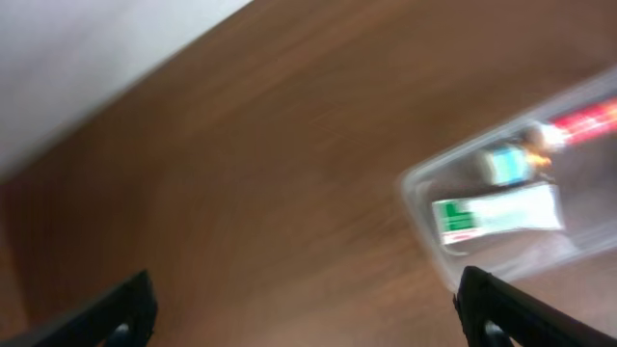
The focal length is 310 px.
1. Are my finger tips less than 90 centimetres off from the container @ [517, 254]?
yes
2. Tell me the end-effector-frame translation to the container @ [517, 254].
25.1 centimetres right, 18.0 centimetres down and 22.4 centimetres forward
